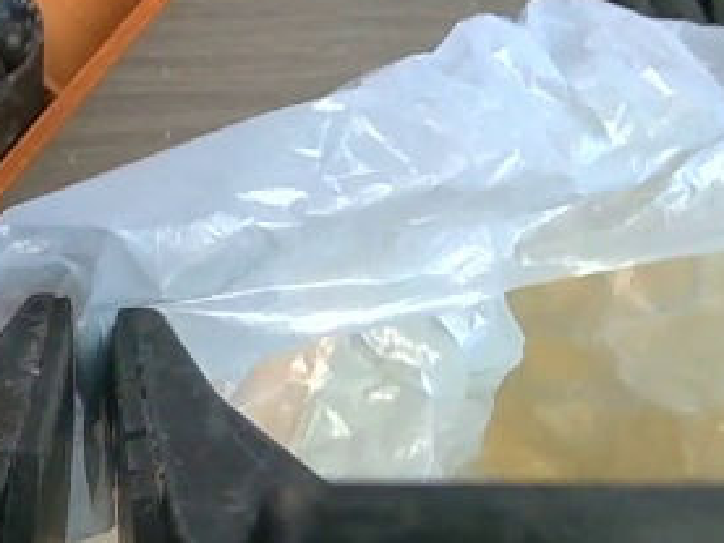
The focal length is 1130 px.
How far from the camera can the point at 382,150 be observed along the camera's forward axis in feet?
0.539

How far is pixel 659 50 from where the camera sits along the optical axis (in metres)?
0.200

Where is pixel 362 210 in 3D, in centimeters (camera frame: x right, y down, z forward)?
(-0.1, -0.9, 16.0)

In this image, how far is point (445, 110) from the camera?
17.4 centimetres

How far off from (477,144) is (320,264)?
33 millimetres

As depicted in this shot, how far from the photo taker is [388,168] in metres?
0.164

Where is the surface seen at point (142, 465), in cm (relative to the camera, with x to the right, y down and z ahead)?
(-1.8, 1.6, 9.3)

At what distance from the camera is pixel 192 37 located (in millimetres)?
469

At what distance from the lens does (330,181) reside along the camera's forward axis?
0.514 ft

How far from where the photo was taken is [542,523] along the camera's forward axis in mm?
37

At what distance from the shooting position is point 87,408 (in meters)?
0.133

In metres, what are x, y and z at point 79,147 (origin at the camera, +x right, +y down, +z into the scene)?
(-0.110, -0.048, 0.431)

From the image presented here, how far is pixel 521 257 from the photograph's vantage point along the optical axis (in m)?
0.190
